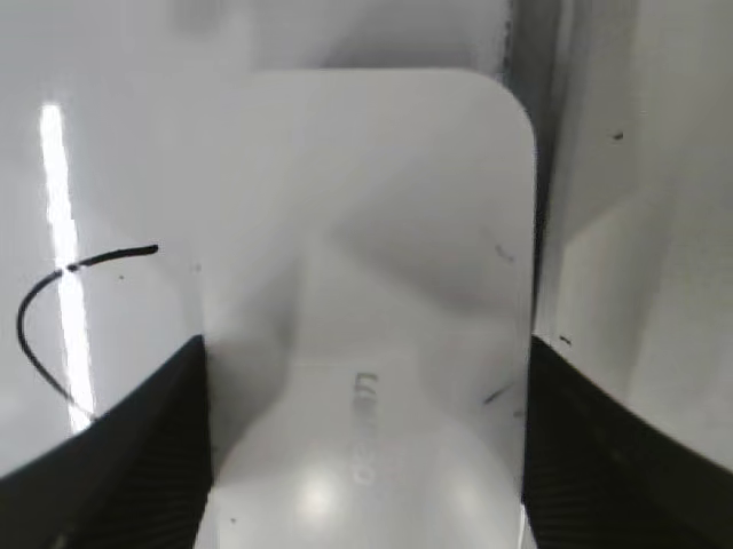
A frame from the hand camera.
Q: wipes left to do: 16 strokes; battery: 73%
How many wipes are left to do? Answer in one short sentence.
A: There are 16 strokes left to do.
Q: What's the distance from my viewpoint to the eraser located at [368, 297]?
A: Approx. 4 inches.
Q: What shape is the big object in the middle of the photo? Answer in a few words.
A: A rectangle with rounded corners
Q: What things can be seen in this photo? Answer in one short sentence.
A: There is a white block that looks like an eraser, two dark gripper fingers, and a shiny pale surface with black marks on it.
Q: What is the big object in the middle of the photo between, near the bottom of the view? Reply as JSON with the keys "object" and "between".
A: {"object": "white block", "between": "two dark gripper fingers"}
